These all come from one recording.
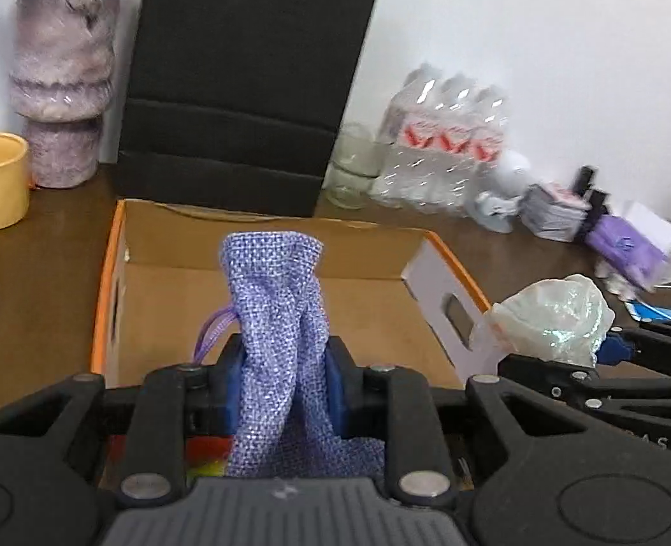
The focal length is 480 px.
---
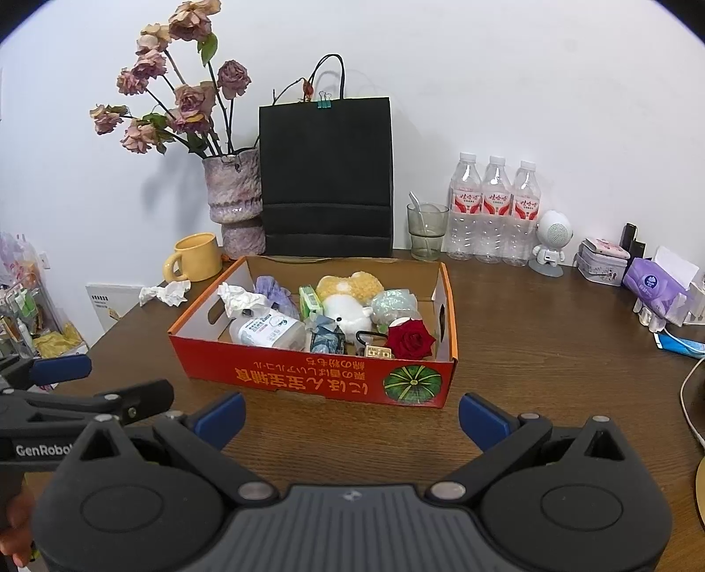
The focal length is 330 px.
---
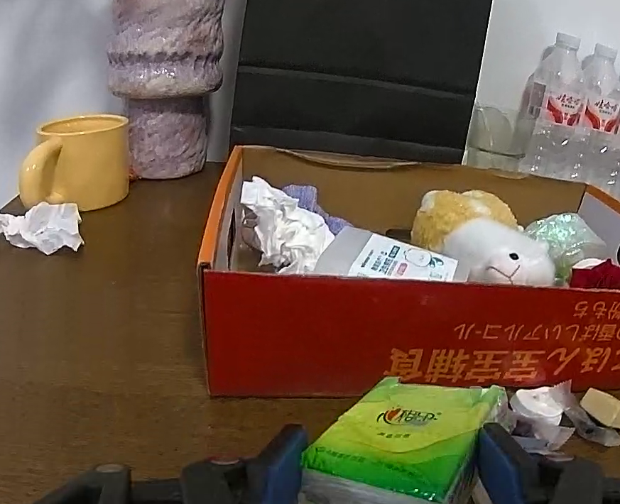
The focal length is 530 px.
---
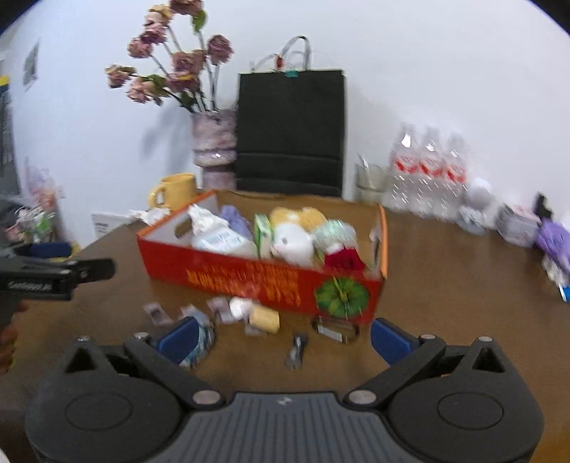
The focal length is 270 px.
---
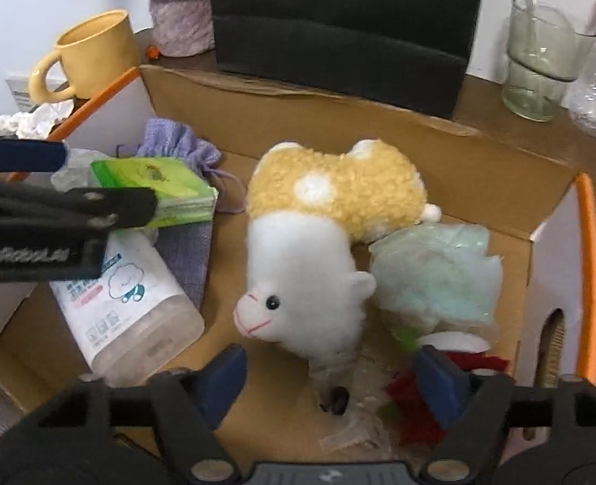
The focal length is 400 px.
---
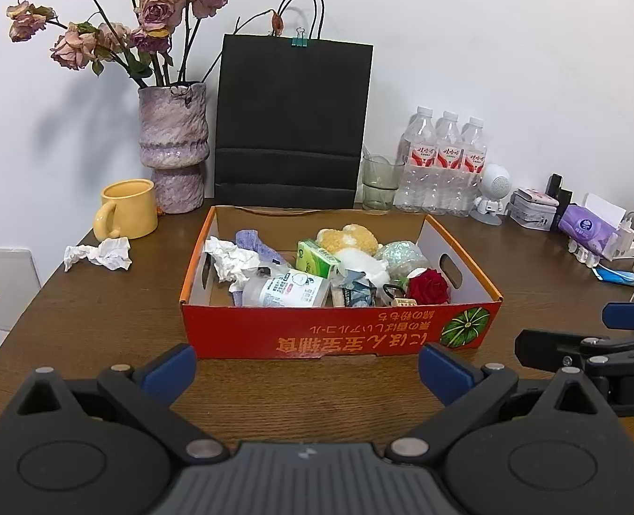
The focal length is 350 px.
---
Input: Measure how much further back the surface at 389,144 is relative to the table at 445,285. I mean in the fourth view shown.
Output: Roughly 22.9 cm.
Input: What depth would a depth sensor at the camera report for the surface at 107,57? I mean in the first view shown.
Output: 45.5 cm, roughly.
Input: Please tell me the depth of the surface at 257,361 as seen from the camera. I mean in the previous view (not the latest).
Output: Approximately 21.0 cm.
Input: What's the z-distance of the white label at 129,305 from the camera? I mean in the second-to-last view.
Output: Looks like 18.3 cm.
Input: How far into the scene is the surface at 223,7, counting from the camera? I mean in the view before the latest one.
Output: 35.3 cm, roughly.
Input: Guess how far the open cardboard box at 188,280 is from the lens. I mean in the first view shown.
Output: That's 45.1 cm.
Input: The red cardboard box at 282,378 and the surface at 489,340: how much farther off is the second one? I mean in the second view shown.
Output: Estimated 8.9 cm.
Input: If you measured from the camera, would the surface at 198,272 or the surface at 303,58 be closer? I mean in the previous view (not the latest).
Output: Pretty sure it's the surface at 198,272.
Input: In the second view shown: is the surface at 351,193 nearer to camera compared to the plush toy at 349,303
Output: No.
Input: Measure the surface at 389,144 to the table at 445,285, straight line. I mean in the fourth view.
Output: Just about 39.8 cm.
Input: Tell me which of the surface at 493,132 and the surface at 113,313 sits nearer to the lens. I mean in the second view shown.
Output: It looks like the surface at 493,132 is nearer.
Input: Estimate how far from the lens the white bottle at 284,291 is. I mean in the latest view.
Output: Around 37.1 cm.
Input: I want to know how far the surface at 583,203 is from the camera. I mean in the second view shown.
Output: 57.4 cm.
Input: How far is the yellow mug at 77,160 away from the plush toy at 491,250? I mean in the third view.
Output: Approximately 36.7 cm.
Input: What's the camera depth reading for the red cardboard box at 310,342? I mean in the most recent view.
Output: Close to 33.4 cm.
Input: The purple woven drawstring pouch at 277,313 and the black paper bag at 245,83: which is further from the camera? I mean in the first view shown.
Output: Looks like the black paper bag.
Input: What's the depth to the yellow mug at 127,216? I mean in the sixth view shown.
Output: I'd say 50.7 cm.
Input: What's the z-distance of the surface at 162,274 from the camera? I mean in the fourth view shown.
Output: Maybe 35.6 cm.
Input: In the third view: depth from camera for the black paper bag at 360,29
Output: 52.0 cm or so.
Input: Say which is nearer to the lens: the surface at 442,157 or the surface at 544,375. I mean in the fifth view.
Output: Closer: the surface at 544,375
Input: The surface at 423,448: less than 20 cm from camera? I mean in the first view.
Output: Yes.
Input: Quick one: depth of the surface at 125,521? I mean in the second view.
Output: Looks like 3.8 cm.
